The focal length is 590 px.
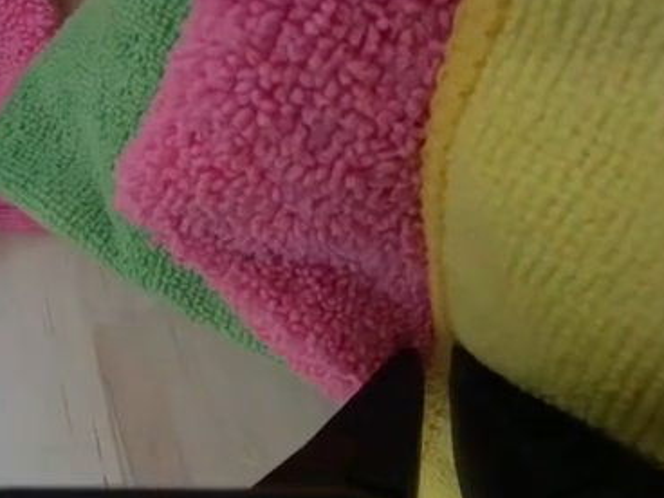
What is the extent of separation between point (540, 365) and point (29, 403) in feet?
0.528

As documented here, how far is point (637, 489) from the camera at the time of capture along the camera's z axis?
0.054 metres

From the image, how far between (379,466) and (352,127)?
4.2cm

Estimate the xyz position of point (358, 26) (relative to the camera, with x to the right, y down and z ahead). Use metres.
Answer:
(0.003, -0.026, 0.071)

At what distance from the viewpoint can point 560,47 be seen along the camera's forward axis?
67 mm

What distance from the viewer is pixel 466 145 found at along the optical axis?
0.252ft

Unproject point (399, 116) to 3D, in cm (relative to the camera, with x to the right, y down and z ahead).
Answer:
(0.9, -1.7, 7.7)

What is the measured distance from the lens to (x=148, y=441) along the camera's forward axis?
6.41 inches

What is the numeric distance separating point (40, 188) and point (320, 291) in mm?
78

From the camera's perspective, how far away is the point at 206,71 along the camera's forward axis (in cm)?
7.3

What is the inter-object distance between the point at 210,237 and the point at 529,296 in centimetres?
4.7

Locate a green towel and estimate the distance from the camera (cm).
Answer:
(82, 132), 13.2 cm

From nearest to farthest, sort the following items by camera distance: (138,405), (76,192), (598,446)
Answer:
(598,446)
(76,192)
(138,405)

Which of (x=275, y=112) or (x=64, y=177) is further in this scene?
(x=64, y=177)

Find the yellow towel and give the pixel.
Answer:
(432, 491)

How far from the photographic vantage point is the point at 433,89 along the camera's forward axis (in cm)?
7.6

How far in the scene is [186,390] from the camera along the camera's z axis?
0.158m

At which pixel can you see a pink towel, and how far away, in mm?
[298,132], 77 mm

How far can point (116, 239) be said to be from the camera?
13.7cm

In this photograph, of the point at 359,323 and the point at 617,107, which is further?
the point at 359,323
